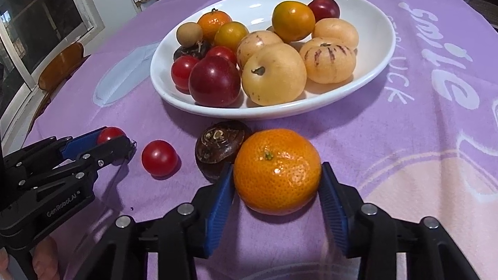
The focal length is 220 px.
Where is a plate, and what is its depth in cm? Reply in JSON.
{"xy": [253, 7], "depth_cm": 28.7}
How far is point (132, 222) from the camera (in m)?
0.06
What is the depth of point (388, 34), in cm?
17.0
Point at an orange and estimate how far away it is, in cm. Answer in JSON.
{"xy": [276, 169], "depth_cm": 9.8}
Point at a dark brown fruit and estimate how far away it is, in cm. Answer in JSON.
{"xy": [198, 50], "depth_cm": 19.9}
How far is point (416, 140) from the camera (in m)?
0.13
